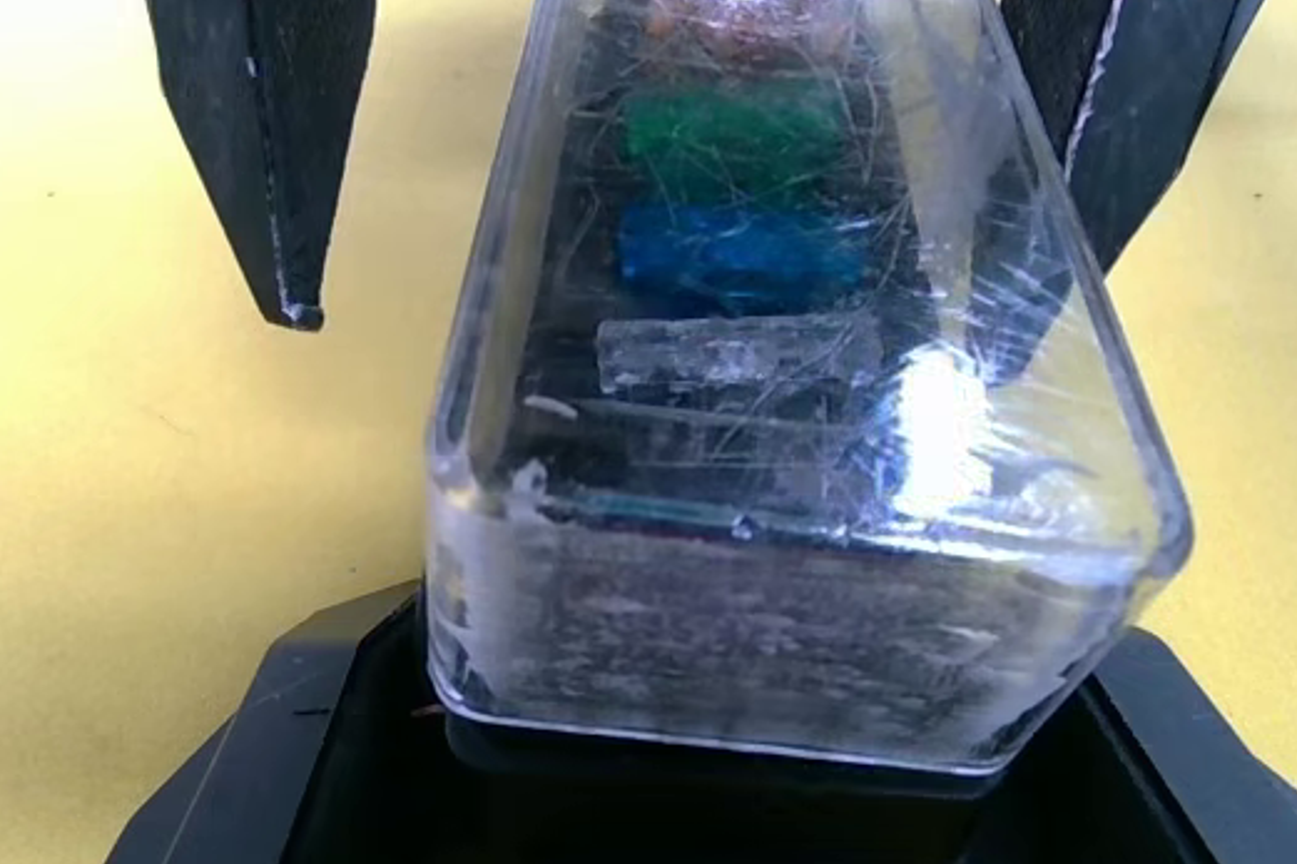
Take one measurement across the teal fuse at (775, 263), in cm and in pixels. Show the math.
Real size ~ 1.7 cm
Endpoints: (619, 252), (862, 270)
Size in the image = sqrt((862 - 619)**2 + (270 - 252)**2) = 244 px
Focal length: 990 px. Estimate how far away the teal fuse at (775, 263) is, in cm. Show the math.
Depth = focal length * real size / size in the image = 990 * 1.7 / 244 = 6.9 cm
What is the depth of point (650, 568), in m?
0.06
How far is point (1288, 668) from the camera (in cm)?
10.0
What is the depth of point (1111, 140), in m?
0.07
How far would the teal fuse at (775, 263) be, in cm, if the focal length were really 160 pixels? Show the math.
Depth = focal length * real size / size in the image = 160 * 1.7 / 244 = 1.1 cm
